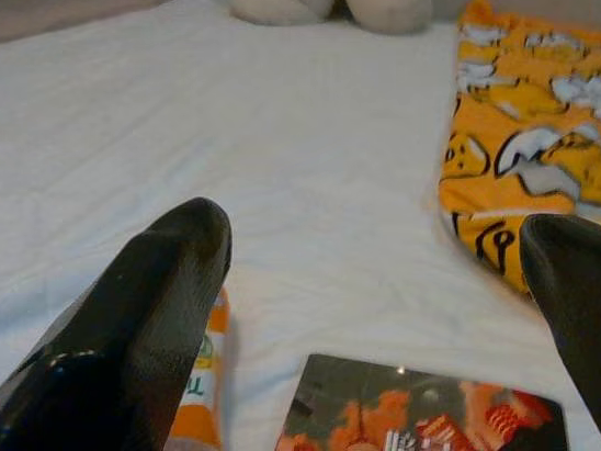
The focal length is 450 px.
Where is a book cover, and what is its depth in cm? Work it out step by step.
Position in the image: (431, 419)
Endpoints: (292, 402), (556, 402)
Size in pixels = 556 − 292 = 264 px
Real size ≈ 14.1 cm
Depth = focal length × real size / size in pixels = 450 × 14.1 / 264 = 24.0 cm
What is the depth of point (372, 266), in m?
0.354
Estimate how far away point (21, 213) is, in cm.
37.8
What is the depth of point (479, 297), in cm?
33.3
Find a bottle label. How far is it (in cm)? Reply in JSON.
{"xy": [202, 391], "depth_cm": 21.7}
